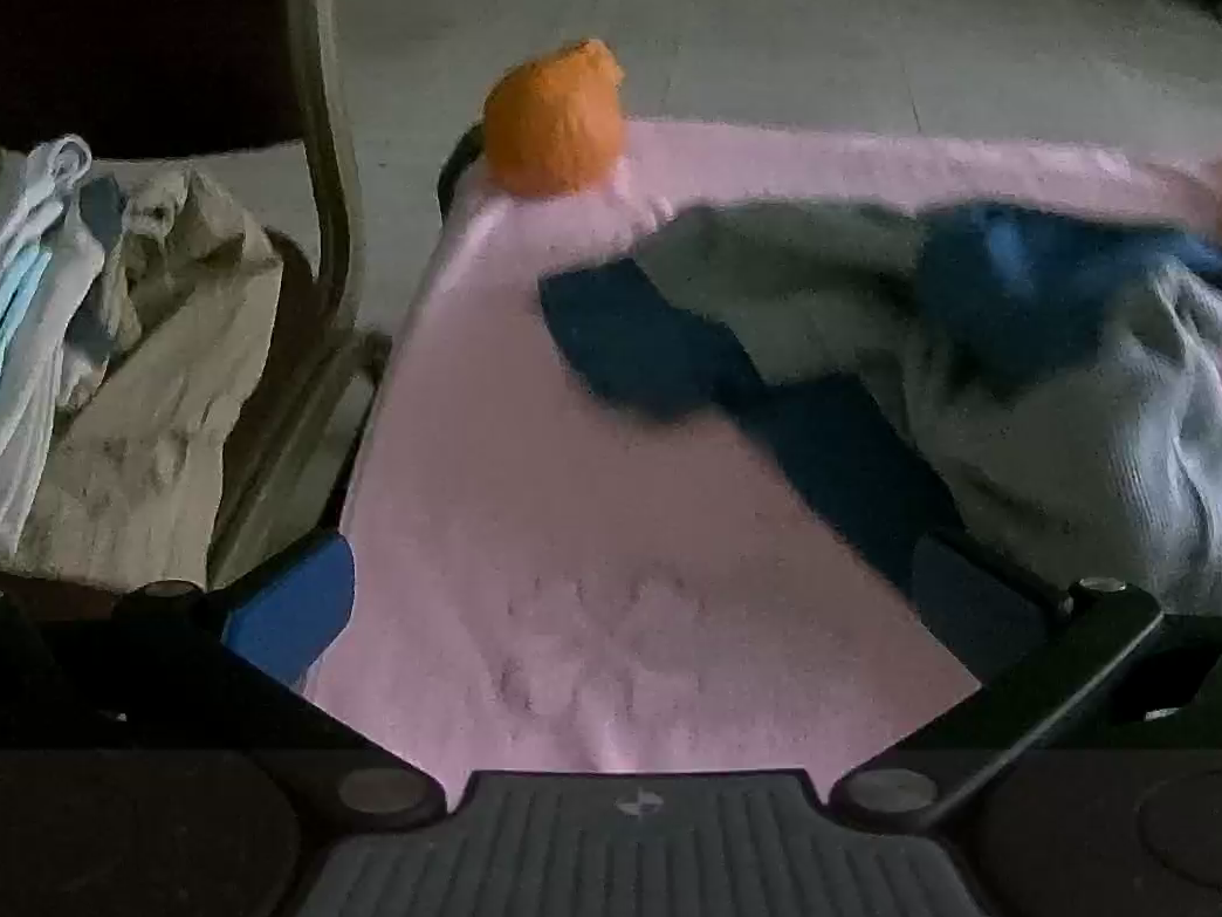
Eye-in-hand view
1. Jaw opening for the orange plush toy seen at (554, 114)? Roughly is fine. Tell me briefly.
Around 9 centimeters, I'd say.
2. The orange plush toy seen at (554, 114) or the pink cloth: which one is nearer the camera? Answer in a sentence.
The pink cloth is closest.
3. How much is the distance from the orange plush toy seen at (554, 114) to the pink cloth seen at (579, 589)? Roughly is fine. Tell me briefly.
Best guess: 30 centimeters.
